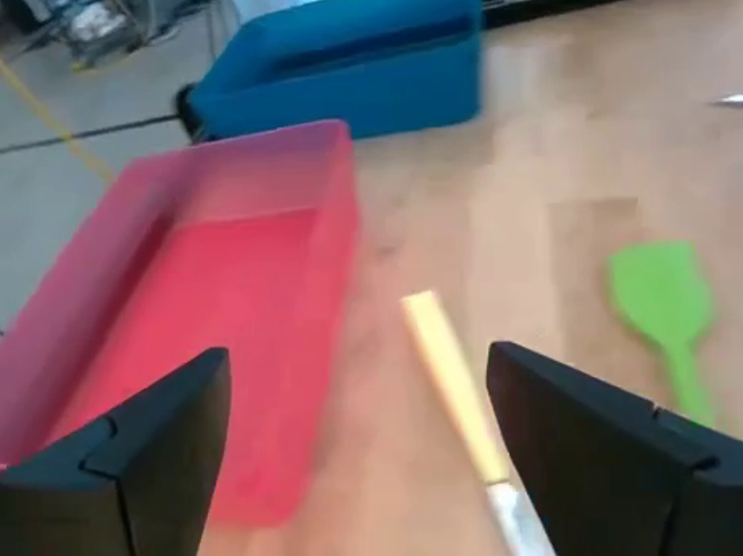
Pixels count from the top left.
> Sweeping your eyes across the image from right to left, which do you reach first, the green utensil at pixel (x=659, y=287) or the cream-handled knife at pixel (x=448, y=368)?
the green utensil
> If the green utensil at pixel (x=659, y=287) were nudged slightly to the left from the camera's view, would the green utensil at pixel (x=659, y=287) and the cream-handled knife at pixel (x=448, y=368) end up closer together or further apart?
closer together
